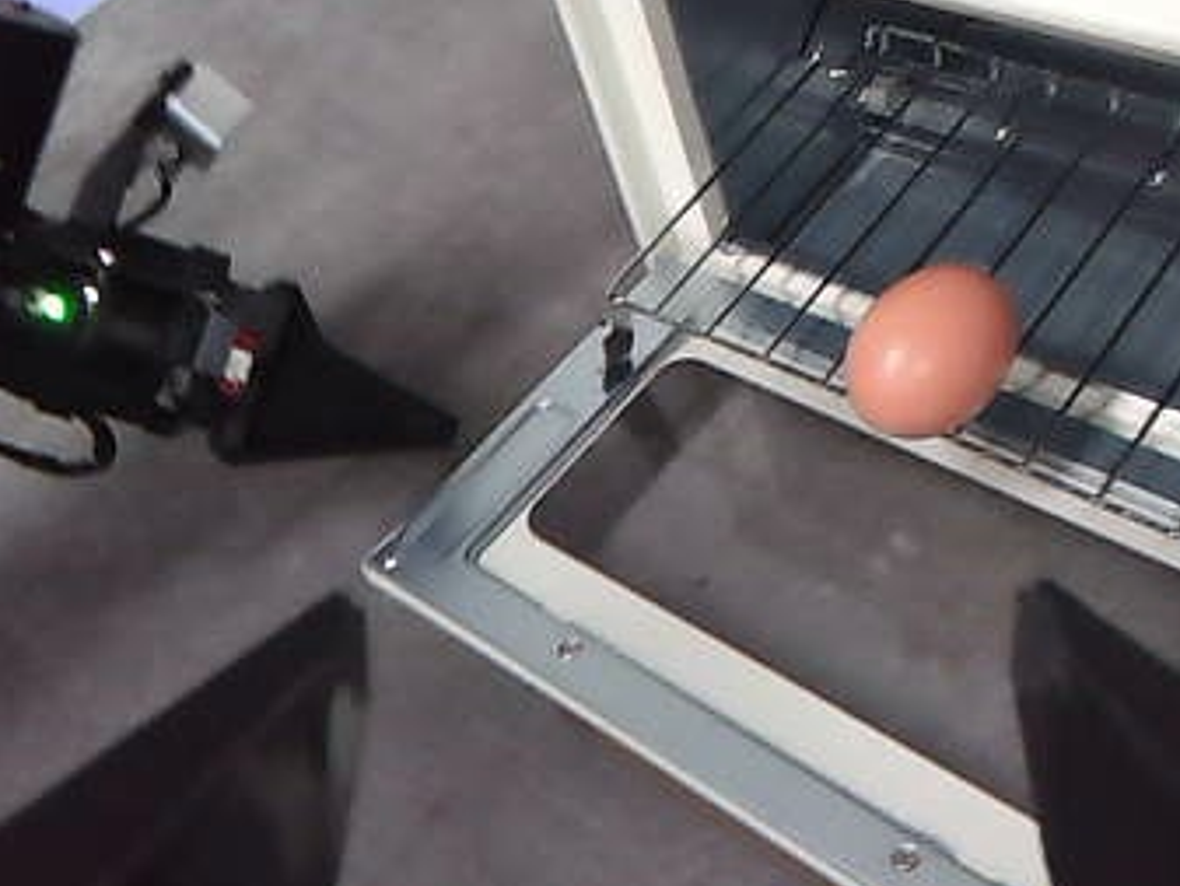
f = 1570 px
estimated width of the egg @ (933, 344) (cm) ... 4.5
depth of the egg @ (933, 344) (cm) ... 46.5
